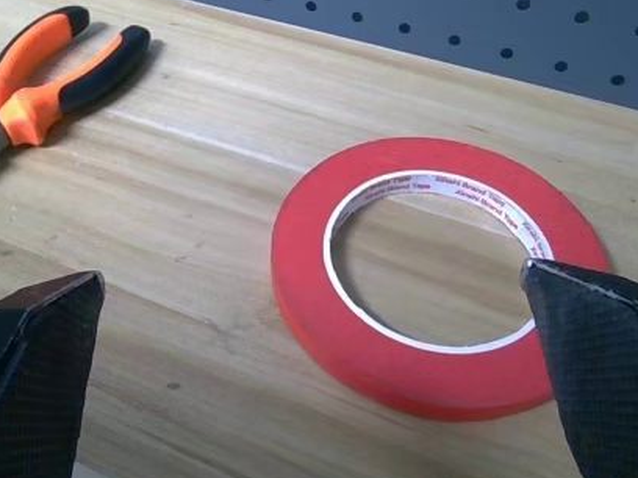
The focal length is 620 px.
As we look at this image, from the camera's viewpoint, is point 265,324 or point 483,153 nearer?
point 265,324

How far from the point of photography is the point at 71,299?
8.3 centimetres

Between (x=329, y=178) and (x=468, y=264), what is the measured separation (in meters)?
0.060

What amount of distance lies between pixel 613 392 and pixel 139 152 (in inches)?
8.45

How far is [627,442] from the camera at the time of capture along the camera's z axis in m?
0.078

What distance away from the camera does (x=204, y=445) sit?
0.175m

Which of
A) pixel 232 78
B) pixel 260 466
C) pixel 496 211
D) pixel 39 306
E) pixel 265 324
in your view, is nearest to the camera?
pixel 39 306

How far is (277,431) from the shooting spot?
179 mm

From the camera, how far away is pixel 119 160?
251 millimetres

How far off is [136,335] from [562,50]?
228 mm

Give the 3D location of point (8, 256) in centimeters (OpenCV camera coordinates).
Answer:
(-11.3, 0.6, 21.5)

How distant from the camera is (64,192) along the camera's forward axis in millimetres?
237

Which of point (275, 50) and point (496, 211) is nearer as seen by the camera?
point (496, 211)

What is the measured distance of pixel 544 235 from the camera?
0.228m

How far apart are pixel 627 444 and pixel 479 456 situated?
10.7 cm

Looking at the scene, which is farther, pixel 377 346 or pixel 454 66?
pixel 454 66

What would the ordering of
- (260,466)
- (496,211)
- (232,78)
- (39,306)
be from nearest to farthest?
1. (39,306)
2. (260,466)
3. (496,211)
4. (232,78)

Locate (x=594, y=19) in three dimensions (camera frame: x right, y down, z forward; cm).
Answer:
(12.0, -9.6, 28.0)

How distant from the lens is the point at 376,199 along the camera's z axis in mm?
243

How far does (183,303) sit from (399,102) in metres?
0.139

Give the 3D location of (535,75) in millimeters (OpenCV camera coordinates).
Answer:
(102, -78, 303)

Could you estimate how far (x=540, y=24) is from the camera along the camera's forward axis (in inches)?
11.32

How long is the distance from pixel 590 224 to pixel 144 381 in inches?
6.52
